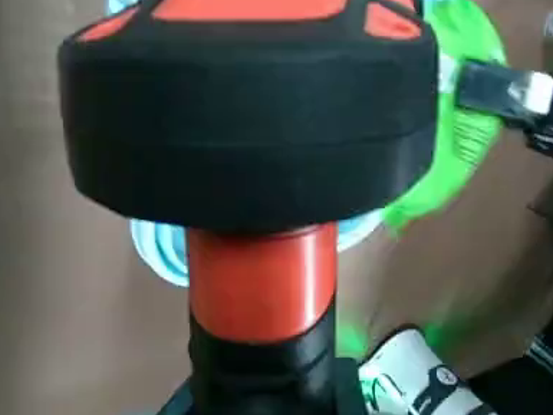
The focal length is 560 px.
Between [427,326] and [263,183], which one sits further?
[427,326]

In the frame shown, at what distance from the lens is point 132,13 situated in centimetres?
9.7

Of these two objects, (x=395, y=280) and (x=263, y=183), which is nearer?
(x=263, y=183)

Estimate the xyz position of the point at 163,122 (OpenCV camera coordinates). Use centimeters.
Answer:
(-1.6, -1.2, 8.0)

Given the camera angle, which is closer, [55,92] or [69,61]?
[69,61]

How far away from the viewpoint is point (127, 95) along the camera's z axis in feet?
0.263

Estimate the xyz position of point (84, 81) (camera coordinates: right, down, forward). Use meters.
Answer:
(-0.028, -0.019, 0.084)

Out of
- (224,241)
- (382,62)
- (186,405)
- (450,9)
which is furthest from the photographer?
(450,9)

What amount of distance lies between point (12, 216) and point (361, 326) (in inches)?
23.73

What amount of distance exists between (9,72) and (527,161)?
0.837 m

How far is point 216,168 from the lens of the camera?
0.265 feet

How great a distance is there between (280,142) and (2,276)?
52.5 centimetres

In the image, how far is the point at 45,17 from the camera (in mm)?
440

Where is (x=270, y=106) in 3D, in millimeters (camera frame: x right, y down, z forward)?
(-1, -14, 78)

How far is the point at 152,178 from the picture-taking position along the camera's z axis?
83 millimetres

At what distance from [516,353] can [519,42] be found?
960mm

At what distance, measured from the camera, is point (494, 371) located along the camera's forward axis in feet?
4.633

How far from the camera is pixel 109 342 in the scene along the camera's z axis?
0.645m

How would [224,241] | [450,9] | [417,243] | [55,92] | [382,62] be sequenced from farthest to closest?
[417,243]
[55,92]
[450,9]
[224,241]
[382,62]

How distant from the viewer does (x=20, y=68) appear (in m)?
0.449

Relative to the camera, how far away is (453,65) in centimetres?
37.3

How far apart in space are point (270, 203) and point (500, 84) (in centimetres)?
29.6
